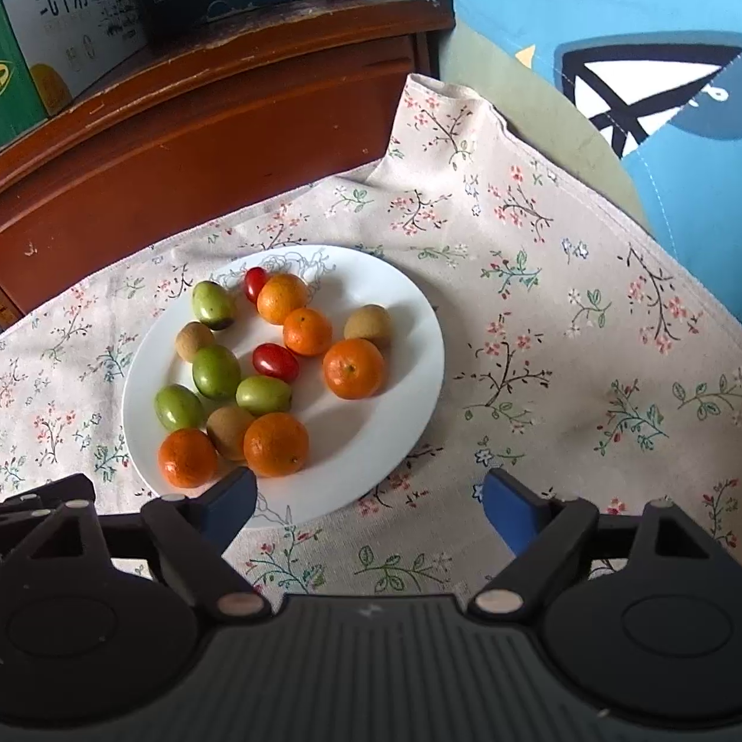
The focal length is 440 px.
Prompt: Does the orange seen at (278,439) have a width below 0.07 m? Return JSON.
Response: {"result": true}

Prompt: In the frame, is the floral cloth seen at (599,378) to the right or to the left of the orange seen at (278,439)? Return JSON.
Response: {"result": "right"}

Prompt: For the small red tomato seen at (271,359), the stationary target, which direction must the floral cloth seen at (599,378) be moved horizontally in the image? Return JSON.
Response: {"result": "left"}

